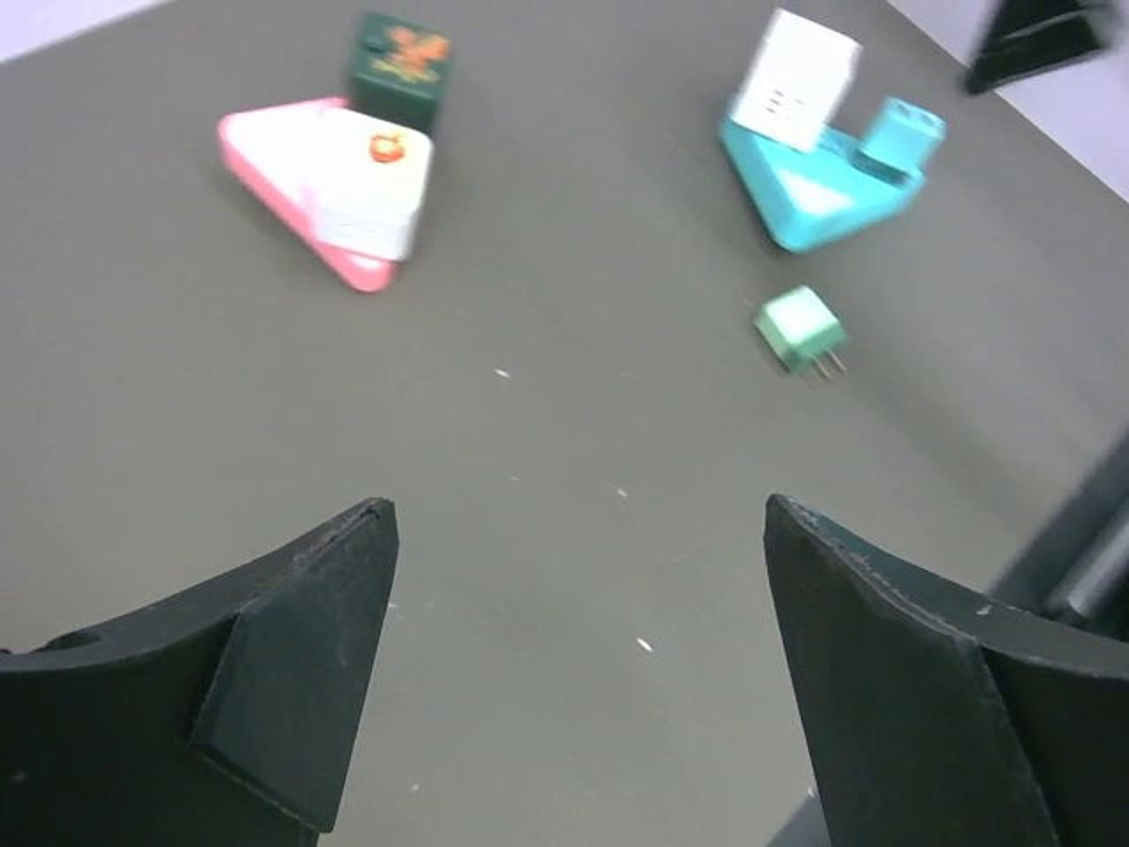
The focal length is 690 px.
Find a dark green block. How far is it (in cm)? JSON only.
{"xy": [397, 60], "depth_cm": 40.9}
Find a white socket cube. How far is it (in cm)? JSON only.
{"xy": [366, 163], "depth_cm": 37.5}
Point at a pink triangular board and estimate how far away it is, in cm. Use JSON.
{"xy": [265, 140], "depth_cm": 42.4}
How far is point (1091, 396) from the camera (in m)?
0.495
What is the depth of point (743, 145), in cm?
50.1
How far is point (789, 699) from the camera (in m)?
0.390
